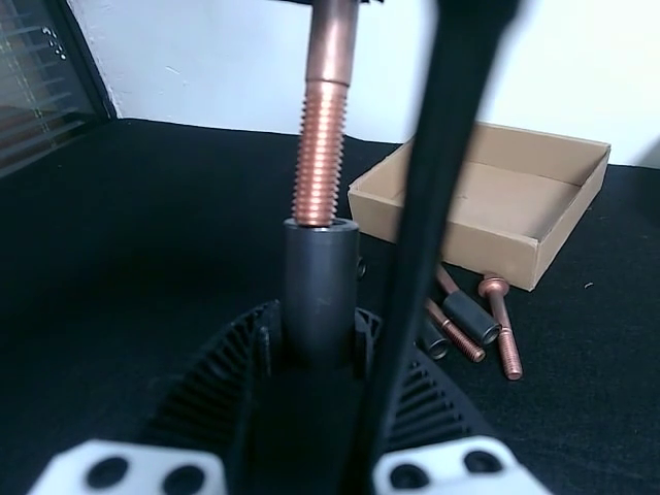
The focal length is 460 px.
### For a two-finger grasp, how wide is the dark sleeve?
0.019 metres.

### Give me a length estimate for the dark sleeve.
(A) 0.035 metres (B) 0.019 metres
A

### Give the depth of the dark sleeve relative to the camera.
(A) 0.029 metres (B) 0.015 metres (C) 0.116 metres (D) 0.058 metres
C

